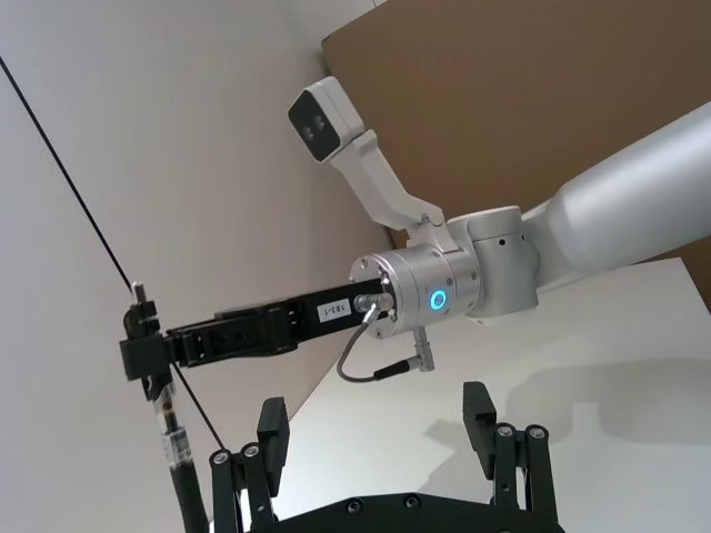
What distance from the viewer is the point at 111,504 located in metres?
0.393

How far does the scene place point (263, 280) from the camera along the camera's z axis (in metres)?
0.617

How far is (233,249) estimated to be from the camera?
1.908 ft

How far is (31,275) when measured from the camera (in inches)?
14.88

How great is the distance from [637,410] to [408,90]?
0.617m

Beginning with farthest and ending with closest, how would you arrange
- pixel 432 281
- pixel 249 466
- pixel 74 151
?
1. pixel 74 151
2. pixel 432 281
3. pixel 249 466

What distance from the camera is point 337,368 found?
0.674 m

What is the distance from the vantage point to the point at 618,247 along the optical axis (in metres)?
0.302

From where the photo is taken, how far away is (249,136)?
0.648 m

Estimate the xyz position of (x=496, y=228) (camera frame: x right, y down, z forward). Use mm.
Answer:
(101, -24, 319)

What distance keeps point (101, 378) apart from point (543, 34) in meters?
0.742

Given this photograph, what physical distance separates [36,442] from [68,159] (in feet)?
0.846

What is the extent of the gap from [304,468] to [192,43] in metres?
0.562

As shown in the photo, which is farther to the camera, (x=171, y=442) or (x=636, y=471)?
(x=636, y=471)

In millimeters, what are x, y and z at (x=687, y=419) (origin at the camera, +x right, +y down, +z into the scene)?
(281, 135, 370)

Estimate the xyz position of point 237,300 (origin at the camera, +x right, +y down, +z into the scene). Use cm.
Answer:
(-15.6, 5.2, 56.9)

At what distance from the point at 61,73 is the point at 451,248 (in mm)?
422

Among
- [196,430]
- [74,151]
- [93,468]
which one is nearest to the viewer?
[93,468]

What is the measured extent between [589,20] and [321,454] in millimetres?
704

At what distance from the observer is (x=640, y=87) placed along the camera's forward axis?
638mm

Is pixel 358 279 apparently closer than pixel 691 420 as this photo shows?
Yes

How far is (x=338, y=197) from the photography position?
821 mm

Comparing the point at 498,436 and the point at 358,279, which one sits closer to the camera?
the point at 498,436
